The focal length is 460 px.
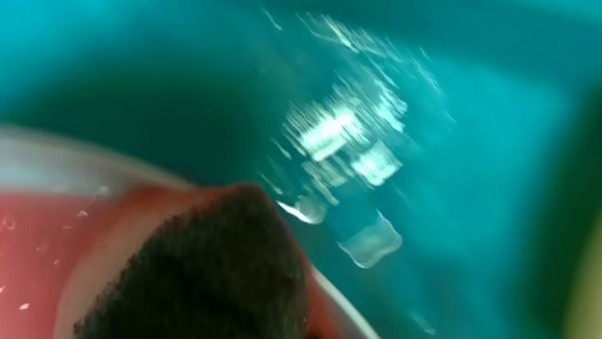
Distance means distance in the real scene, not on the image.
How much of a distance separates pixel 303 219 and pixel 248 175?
0.050ft

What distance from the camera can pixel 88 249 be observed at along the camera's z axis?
3.55 inches

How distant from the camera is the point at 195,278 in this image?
0.247ft

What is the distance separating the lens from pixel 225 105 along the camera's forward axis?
0.315ft

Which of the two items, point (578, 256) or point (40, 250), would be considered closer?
point (40, 250)

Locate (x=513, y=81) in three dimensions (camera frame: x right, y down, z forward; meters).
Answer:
(0.047, -0.020, 0.105)

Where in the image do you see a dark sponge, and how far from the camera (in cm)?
(191, 304), 7.6 cm

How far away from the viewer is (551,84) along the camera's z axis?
4.20 inches

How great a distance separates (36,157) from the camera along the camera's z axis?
0.289 ft

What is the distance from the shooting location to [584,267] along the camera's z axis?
0.361ft

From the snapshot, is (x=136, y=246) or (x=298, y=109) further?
(x=298, y=109)

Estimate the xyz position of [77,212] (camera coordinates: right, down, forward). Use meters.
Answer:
(-0.045, 0.009, 0.090)

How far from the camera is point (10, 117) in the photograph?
8.8 centimetres

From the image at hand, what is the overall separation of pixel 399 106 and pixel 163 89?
5.0 cm

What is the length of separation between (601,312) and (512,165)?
40 millimetres

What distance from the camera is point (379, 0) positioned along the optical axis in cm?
9.8

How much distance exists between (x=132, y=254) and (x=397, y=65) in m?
0.07
